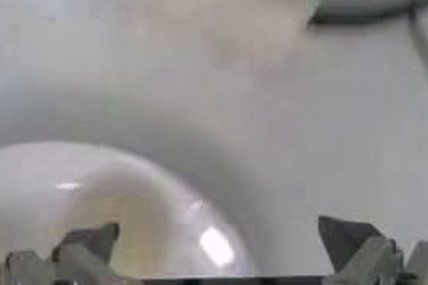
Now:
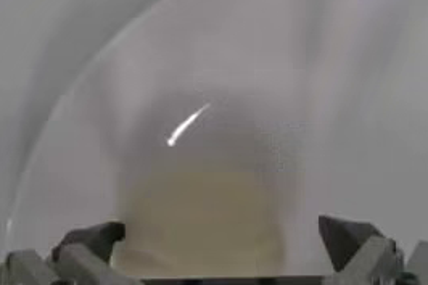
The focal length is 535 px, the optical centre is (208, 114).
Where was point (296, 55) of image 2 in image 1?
[71, 206]
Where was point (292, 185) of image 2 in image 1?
out of view
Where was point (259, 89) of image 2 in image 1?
[39, 223]
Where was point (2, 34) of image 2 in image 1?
out of view
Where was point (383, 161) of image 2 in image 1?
out of view
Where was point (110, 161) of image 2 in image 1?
out of view
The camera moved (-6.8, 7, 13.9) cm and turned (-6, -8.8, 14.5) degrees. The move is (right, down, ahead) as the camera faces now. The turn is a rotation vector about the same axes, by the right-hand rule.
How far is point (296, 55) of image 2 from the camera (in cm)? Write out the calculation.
In image 1: (71, 206)
Lens distortion: small
Without the rotation = (71, 206) rotated by (6, 8.8, -14.5) degrees = (176, 168)
Parallax in x = 176 - 296 = -120 px
Pixels from centre = 176 - 208 = -32 px
Depth = (focal length * move right - pixels from centre * move ahead) / parallax = (535 * (-6.8) - (-32) * 13.9) / (-120) = (-3638 - (-444.8)) / (-120) = -3193.2 / (-120) = 26.6 cm
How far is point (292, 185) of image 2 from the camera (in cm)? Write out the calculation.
In image 1: out of view, so can't triangulate
Estimated depth ~ 26.4 cm
